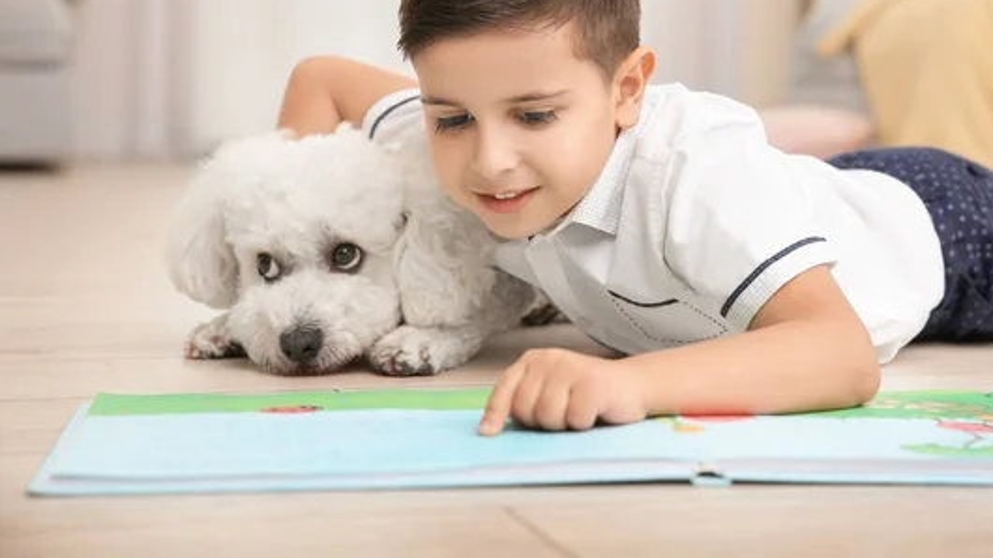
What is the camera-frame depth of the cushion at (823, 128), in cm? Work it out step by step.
Edge pixels: (764, 127), (873, 135)
True size parallel to the image plane ≈ 24.7 cm
Size in the image = √((873 - 764)² + (135 - 127)²) = 109 px
Focal length ≈ 1530 px
Depth = focal length × true size / size in the image = 1530 × 24.7 / 109 = 346.7 cm
